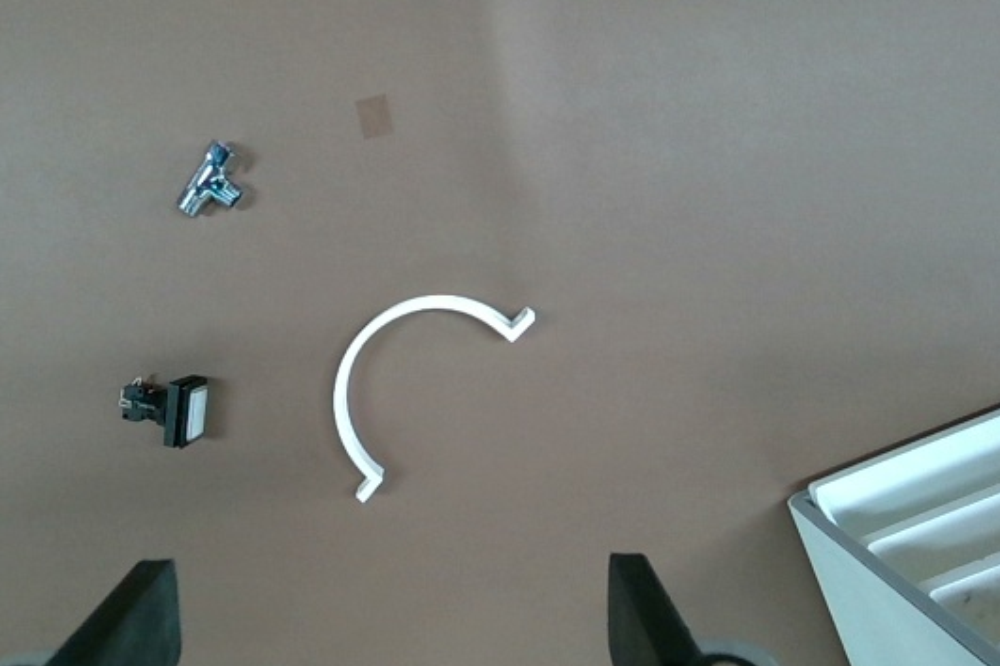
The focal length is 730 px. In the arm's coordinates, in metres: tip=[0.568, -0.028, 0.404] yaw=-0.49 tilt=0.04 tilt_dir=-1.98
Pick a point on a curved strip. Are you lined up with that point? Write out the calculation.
Curved strip: pixel (439, 301)
Spot straight below the gripper: (428, 308)
Gap right in the picture ≈ 0.009 m
Gap up in the picture ≈ 0.005 m
Picture right, in the arm's axes = (cos(yaw), sin(yaw)) = (cos(-0.49), sin(-0.49)) = (0.882, -0.471)
Picture up, in the arm's axes = (-sin(yaw), cos(yaw)) = (0.471, 0.882)
Move = gap right * picture right + gap up * picture up = 0.009 * (0.882, -0.471) + 0.005 * (0.471, 0.882) = (0.010, 0.000) m
Goal = tip + move = (0.568, -0.028) + (0.010, 0.000) = (0.578, -0.028) m
Length of the move = sqrt(0.010^2 + 0.000^2) = 0.010 m
Lined up (within 0.02 m)? 0.010 < 0.02, so yes
